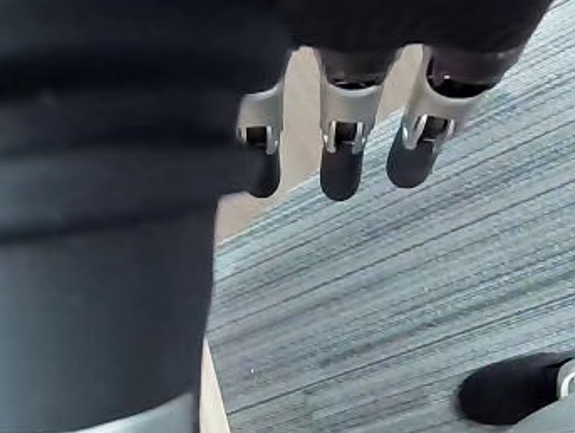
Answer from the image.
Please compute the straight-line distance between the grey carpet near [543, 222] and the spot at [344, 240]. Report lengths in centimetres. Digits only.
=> 22.9
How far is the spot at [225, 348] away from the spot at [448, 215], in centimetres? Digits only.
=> 34.0
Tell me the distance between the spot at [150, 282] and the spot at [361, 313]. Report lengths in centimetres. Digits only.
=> 59.6
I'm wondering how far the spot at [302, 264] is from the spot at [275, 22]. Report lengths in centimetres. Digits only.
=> 62.2
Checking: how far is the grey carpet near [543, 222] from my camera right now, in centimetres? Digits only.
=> 58.9
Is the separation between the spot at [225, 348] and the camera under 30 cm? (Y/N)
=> N
